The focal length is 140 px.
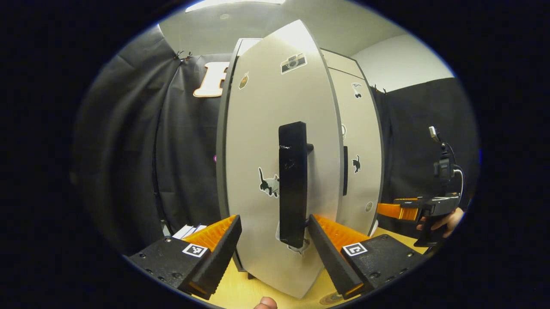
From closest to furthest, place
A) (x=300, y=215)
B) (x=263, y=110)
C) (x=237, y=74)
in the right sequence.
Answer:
(x=300, y=215) → (x=263, y=110) → (x=237, y=74)

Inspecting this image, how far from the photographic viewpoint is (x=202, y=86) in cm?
57.7

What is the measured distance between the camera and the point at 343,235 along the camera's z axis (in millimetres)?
87

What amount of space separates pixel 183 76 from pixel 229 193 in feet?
2.715

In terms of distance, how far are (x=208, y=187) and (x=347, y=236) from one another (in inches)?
26.08

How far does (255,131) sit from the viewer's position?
223 millimetres

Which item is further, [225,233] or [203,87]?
[203,87]

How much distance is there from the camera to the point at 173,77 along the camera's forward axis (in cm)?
50.3

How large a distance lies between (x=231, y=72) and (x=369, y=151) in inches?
19.36

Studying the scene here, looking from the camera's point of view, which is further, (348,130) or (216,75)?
(216,75)

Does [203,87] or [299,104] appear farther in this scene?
[203,87]

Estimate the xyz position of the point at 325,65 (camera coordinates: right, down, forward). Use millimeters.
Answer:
(69, -140, 136)

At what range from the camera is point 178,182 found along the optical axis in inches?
21.95

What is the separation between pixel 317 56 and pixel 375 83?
148.1cm

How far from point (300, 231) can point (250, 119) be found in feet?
0.693

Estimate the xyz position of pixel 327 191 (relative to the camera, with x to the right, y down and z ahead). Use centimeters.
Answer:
(5.7, 4.3, 13.6)

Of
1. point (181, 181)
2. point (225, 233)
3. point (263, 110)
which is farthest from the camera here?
point (181, 181)

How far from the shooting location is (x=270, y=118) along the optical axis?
0.199m

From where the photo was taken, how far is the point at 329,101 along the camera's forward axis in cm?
13.6

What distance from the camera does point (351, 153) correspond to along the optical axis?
13.69 inches

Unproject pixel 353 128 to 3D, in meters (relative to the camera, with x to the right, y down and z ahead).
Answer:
(0.234, -0.093, 0.352)

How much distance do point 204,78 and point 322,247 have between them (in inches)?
34.42

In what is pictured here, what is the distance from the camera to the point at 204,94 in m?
0.581
